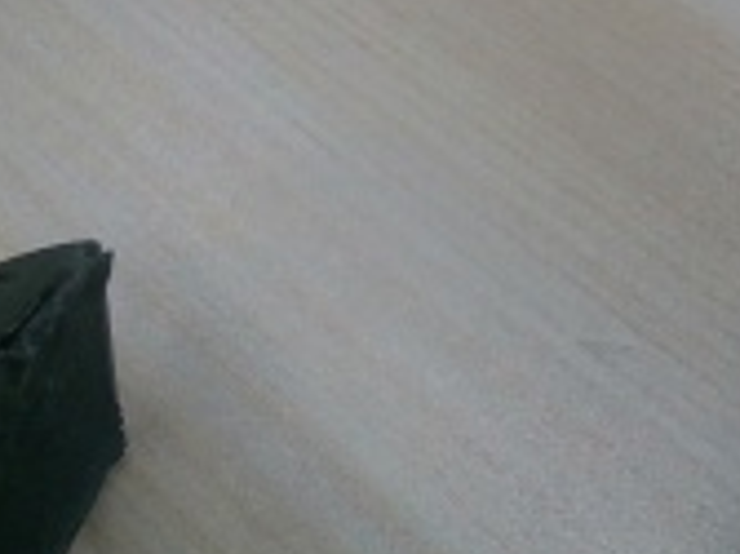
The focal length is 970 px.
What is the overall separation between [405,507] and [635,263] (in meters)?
0.039

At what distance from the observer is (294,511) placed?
101mm

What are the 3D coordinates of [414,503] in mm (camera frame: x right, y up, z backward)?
(5, -23, -101)

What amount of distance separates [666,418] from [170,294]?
0.187 feet

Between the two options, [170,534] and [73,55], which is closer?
[170,534]

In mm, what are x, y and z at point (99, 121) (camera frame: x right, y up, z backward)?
(-34, 20, -123)

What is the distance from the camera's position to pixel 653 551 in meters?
0.098

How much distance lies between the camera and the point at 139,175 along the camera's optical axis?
11.9 centimetres

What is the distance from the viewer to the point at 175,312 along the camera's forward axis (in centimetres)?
11.1

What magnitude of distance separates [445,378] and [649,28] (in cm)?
5.7

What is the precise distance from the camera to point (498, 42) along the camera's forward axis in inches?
4.96

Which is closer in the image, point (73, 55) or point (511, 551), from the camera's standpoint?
point (511, 551)

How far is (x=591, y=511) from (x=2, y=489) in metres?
0.057

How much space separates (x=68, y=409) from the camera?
81 millimetres

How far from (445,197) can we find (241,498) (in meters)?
0.042

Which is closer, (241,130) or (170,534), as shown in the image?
(170,534)

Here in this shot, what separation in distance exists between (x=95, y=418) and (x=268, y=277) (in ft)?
0.102

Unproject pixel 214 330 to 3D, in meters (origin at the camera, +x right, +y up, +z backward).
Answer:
(-0.017, -0.006, -0.110)

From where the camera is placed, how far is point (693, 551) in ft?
0.319

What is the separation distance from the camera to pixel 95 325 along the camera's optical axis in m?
0.085

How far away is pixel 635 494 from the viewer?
10.0cm
